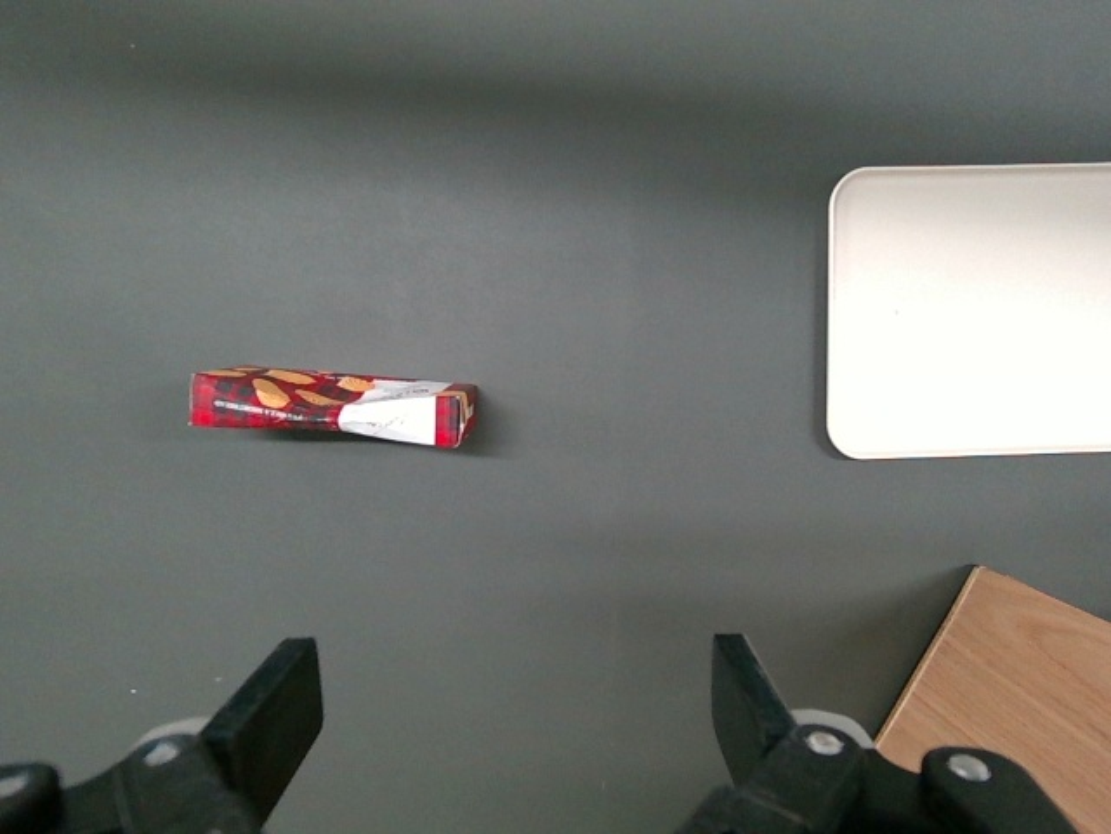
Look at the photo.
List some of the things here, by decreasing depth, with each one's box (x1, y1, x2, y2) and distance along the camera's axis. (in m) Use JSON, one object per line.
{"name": "white tray", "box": [826, 163, 1111, 459], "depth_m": 0.623}
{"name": "wooden board", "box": [877, 568, 1111, 834], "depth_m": 0.565}
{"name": "red snack box", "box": [189, 365, 477, 448], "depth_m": 0.522}

